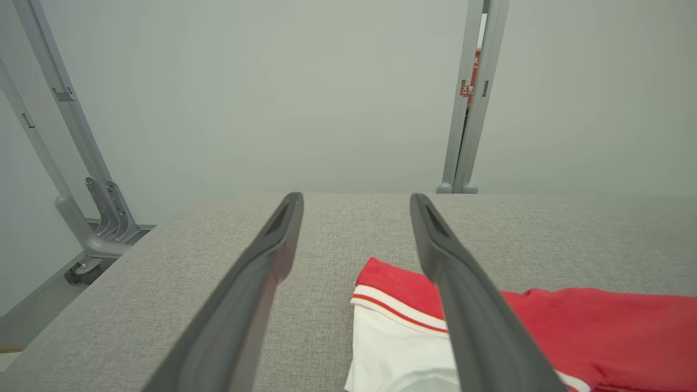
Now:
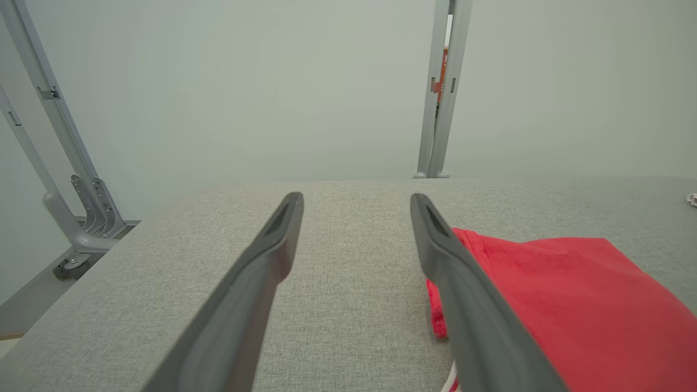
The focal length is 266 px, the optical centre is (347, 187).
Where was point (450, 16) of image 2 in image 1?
[484, 15]
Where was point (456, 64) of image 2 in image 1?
[489, 66]
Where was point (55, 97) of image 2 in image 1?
[70, 99]
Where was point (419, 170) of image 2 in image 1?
[443, 181]
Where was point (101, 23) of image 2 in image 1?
[114, 23]
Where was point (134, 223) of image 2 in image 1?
[148, 227]
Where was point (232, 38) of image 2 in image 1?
[247, 39]
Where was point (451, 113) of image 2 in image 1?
[481, 120]
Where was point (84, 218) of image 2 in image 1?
[98, 220]
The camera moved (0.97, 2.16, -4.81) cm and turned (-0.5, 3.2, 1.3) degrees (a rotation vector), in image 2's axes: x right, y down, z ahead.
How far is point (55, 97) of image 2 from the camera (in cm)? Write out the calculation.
Match in image 1: (70, 99)
Lens distortion: too large to triangulate
Depth ≈ 66.4 cm
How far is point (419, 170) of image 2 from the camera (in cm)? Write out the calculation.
Match in image 1: (443, 181)
Lens distortion: small
With the camera's turn undone = (443, 181) rotated by (0.5, -3.2, -1.3) degrees = (426, 177)
Parallax in x = 426 − 419 = 7 px, too small to triangulate
Depth ≈ 77.9 cm
